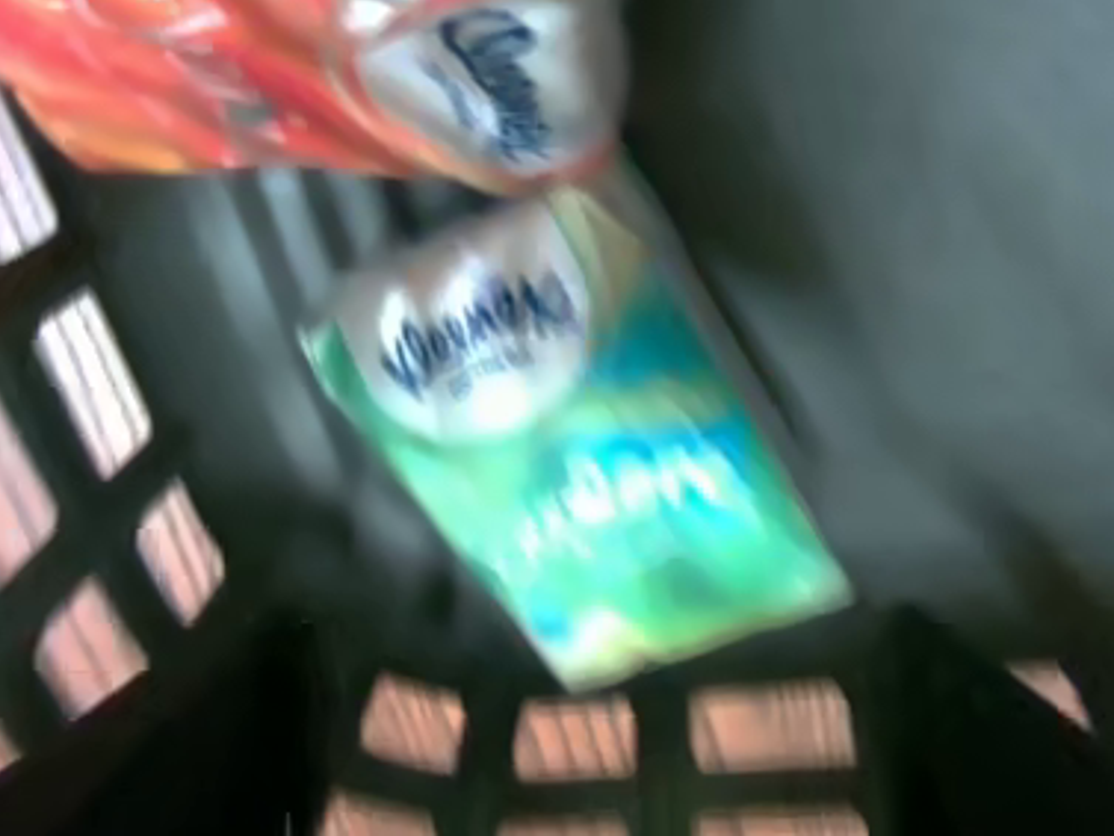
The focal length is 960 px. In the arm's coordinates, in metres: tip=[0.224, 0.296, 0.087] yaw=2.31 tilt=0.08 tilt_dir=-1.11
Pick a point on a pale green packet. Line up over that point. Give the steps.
Pale green packet: at (521, 353)
Spot straight below the gripper: (607, 433)
Gap right in the picture ≈ -0.011 m
Gap up in the picture ≈ 0.012 m
Picture right, in the arm's axes = (cos(yaw), sin(yaw)) = (cos(2.31), sin(2.31)) = (-0.674, 0.739)
Picture up, in the arm's axes = (-sin(yaw), cos(yaw)) = (-0.739, -0.674)
Move = gap right · picture right + gap up · picture up = -0.011 · (-0.674, 0.739) + 0.012 · (-0.739, -0.674) = (-0.001, -0.016) m
Goal = tip + move = (0.224, 0.296) + (-0.001, -0.016) = (0.223, 0.280) m
Length of the move = √((-0.001)² + (-0.016)²) = 0.016 m
Lined up before the move (within 0.02 m)? 0.016 < 0.02, so yes
